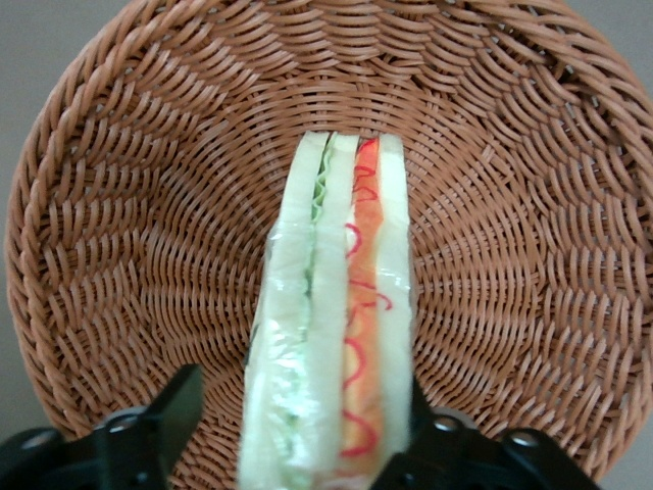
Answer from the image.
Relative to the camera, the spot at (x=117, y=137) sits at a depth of 7.0 in.
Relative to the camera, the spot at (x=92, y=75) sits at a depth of 6.0 in.
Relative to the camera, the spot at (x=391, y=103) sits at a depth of 7.6 in.
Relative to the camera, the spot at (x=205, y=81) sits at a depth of 7.1 in.
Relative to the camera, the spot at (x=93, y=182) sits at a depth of 7.1 in.
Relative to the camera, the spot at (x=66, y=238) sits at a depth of 7.2 in.
